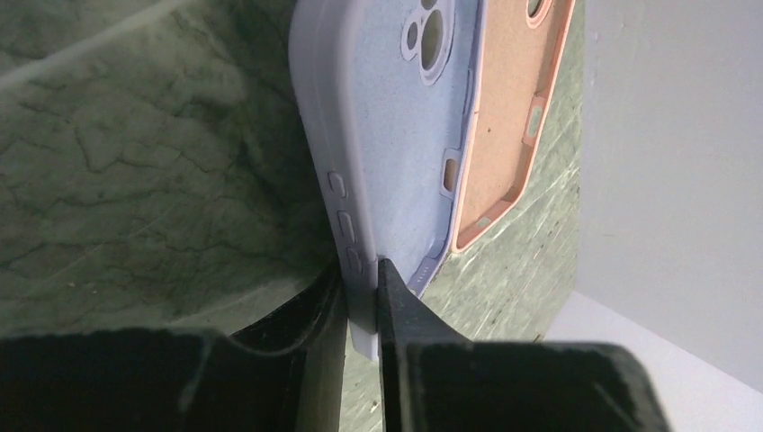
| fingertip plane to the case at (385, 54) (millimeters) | 20 |
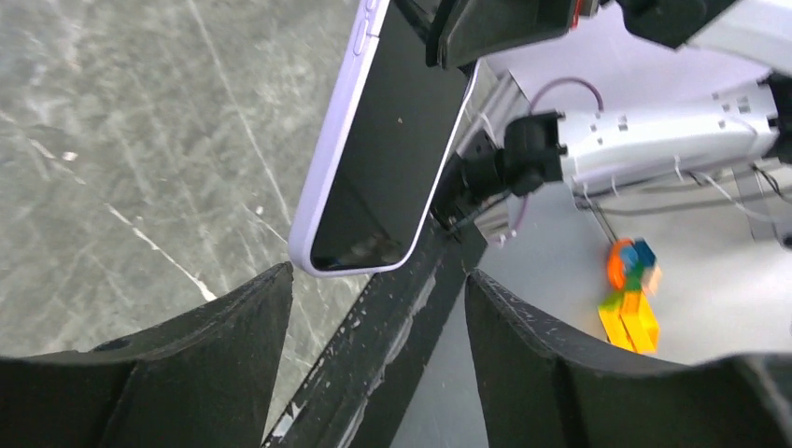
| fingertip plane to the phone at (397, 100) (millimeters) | 53 |
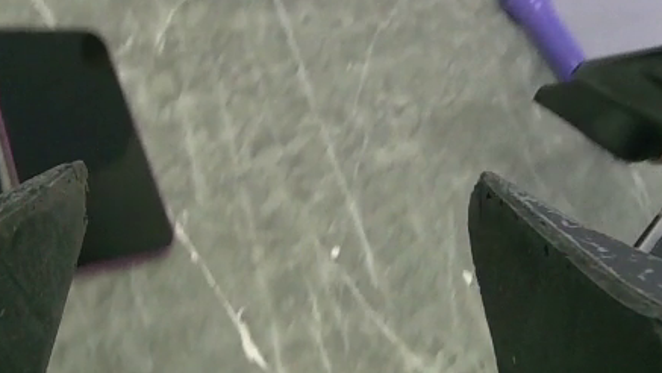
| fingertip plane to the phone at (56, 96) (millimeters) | 142 |
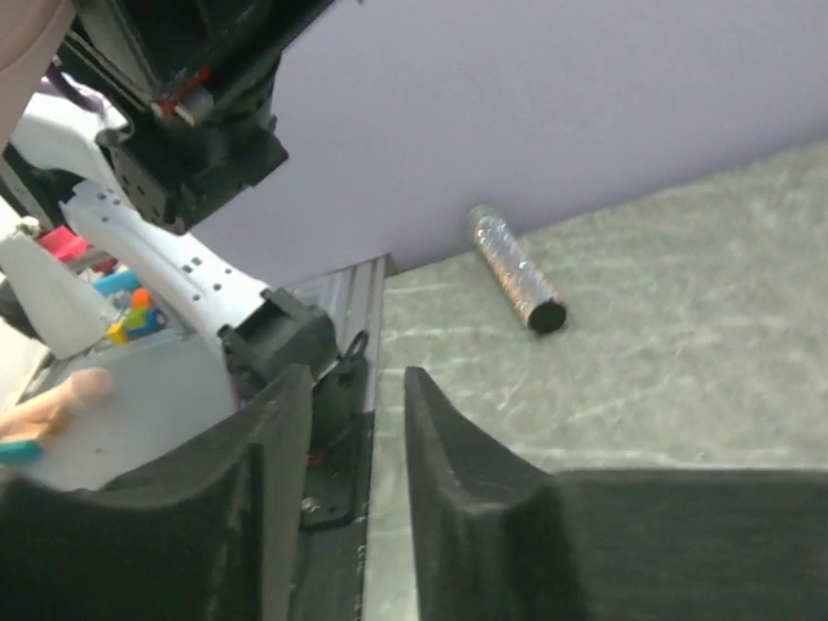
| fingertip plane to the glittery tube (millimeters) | 262 |
